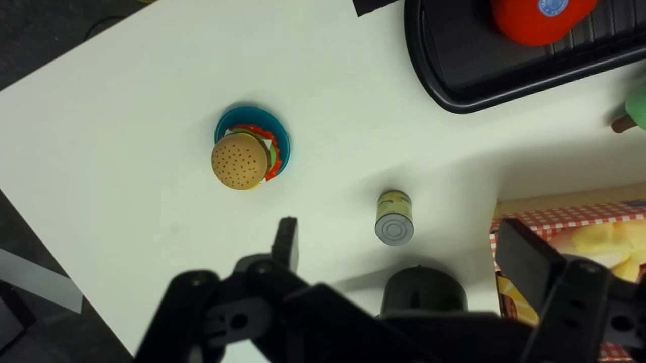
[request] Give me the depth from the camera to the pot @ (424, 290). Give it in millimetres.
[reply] 448 mm
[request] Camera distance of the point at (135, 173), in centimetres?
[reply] 52.4 cm
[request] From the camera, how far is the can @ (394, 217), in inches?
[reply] 16.2 in
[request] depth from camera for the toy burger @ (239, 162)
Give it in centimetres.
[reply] 41.2 cm
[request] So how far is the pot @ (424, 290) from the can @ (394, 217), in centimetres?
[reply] 10.8 cm
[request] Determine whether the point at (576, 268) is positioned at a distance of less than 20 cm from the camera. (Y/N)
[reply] Y
